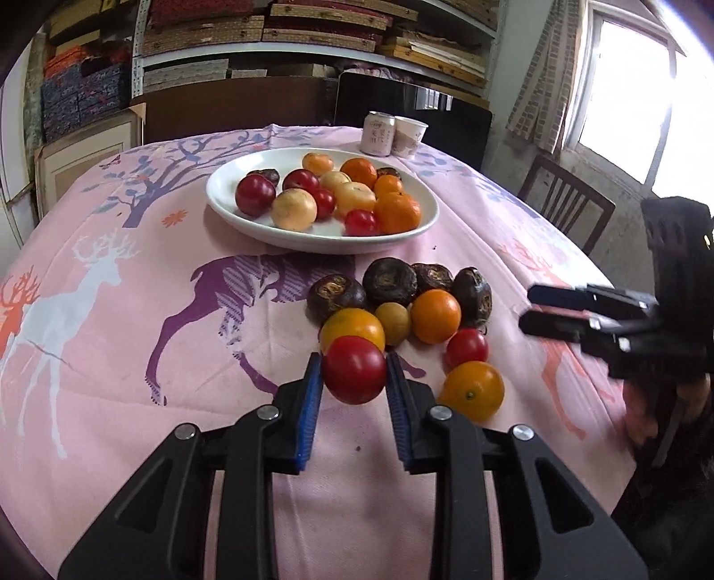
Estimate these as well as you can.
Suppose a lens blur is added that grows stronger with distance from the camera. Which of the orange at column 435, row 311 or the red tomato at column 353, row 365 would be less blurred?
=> The red tomato
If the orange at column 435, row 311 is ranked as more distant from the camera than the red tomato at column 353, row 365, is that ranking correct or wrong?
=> Correct
